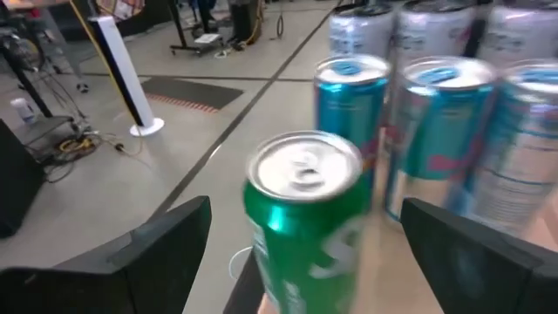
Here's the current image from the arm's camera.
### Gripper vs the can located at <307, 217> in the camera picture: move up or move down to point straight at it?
down

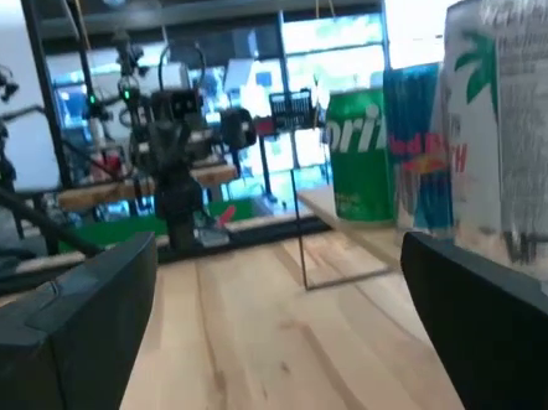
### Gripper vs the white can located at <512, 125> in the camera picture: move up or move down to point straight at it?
up

